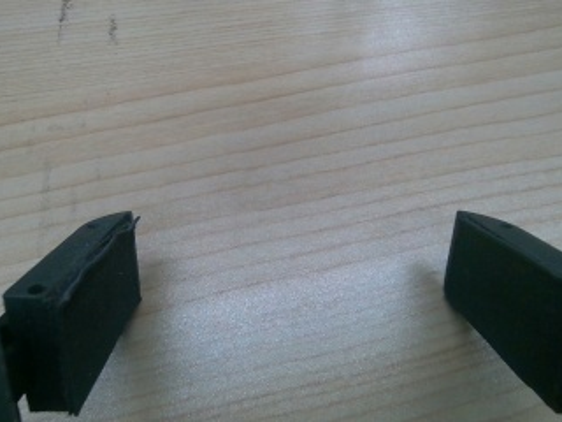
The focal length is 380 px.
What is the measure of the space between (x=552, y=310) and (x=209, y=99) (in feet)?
0.371

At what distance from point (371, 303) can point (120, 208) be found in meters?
0.079

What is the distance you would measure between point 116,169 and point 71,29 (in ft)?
0.244

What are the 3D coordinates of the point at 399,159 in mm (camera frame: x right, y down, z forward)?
(38, -17, 127)

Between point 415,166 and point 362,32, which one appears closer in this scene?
point 415,166

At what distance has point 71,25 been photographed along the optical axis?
149 mm

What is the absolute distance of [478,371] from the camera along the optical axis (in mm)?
100

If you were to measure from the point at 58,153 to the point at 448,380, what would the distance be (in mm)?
133

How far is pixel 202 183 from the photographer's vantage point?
11.9 centimetres

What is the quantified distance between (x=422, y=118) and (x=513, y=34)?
6.2cm

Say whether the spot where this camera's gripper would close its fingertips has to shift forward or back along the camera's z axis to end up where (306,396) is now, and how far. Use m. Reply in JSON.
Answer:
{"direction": "back", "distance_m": 0.020}

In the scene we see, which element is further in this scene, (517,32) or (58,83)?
(517,32)

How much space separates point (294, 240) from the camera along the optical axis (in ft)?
0.370

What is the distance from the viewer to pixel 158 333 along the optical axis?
99mm

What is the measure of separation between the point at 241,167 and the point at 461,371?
83 mm

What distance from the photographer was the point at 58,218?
11.1 cm

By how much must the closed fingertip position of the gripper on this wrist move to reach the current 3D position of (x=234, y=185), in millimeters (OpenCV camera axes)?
(-15, -16, 6)

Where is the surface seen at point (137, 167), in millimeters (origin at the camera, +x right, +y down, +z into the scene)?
(-47, -14, 121)

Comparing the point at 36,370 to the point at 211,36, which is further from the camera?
the point at 211,36

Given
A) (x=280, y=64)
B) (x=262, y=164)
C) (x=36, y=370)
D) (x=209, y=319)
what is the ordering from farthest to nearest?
(x=280, y=64) → (x=262, y=164) → (x=209, y=319) → (x=36, y=370)

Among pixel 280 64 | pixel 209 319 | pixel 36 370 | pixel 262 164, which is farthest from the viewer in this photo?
pixel 280 64

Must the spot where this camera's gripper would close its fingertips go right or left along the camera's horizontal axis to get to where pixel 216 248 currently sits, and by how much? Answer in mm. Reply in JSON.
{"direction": "left", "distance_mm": 19}

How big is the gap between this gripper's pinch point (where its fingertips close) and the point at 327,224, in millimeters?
14

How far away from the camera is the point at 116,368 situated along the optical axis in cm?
9.4

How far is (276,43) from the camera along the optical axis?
0.150 m

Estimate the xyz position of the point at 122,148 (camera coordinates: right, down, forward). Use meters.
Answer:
(-0.053, -0.021, 0.124)

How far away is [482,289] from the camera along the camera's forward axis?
3.31 inches
